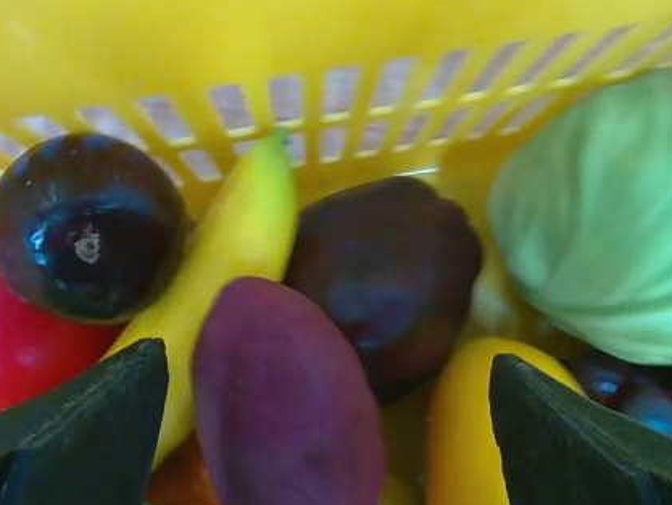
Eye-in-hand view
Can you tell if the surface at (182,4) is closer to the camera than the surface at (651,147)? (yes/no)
Yes.
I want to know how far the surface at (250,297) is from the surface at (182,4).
65 mm.
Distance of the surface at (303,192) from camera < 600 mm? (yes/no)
Yes.
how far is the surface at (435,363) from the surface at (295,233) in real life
62 mm.
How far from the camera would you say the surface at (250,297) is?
149 mm.
